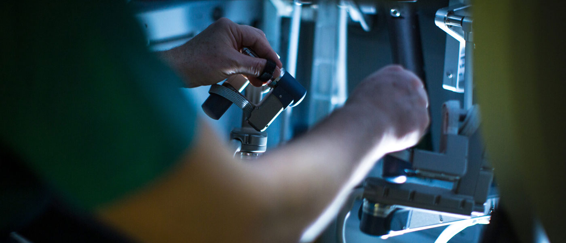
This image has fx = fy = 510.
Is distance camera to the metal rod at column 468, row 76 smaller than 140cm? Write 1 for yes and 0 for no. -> 1
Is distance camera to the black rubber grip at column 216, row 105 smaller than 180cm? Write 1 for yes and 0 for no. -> 1
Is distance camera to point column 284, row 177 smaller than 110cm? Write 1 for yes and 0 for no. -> 1
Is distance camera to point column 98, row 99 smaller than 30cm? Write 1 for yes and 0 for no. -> 0
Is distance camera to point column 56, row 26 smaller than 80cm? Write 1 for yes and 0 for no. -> 1
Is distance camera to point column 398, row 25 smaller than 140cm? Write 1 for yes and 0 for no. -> 1
